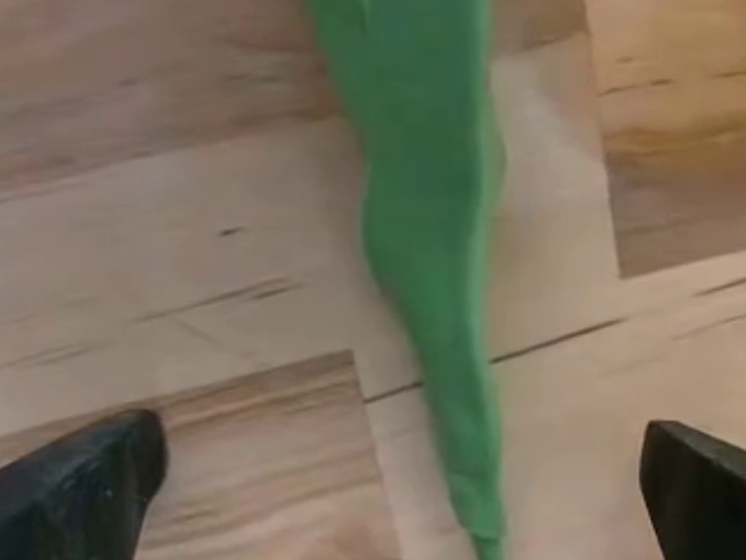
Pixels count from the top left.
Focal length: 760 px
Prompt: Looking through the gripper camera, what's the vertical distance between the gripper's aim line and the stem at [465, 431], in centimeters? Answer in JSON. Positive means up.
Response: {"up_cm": 1.0}

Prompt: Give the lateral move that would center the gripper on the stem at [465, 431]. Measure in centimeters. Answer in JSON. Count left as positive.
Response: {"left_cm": -0.6}

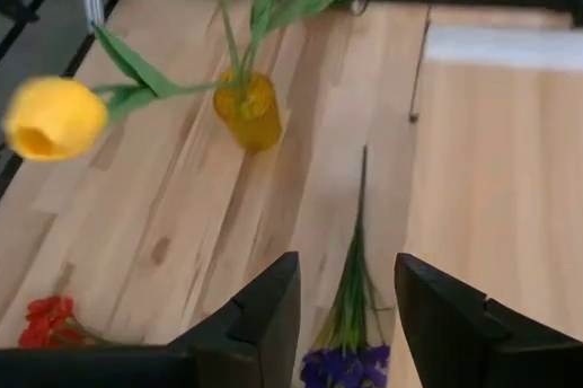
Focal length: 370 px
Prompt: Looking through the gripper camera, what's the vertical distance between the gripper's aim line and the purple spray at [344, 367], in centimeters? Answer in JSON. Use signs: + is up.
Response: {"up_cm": -19.5}

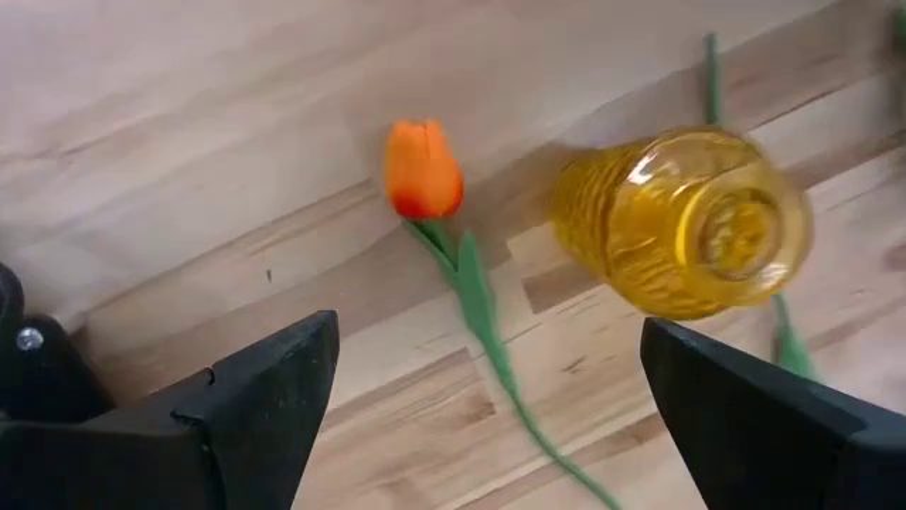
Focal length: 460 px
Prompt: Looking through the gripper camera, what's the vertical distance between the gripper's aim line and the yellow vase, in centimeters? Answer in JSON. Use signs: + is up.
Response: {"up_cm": 1.7}

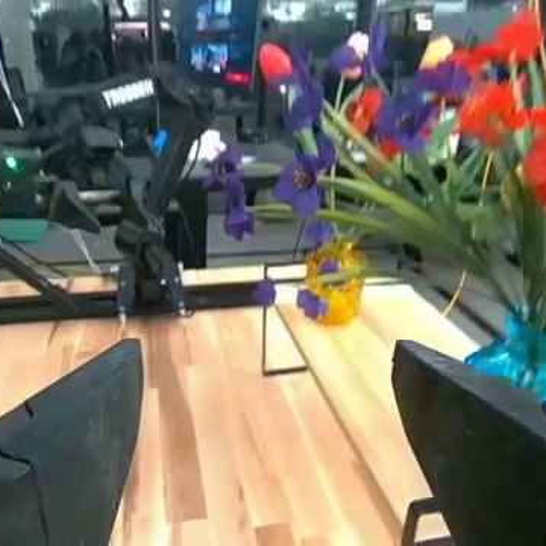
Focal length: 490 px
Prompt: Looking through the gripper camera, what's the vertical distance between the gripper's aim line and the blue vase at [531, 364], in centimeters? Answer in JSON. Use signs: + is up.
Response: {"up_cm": -12.4}

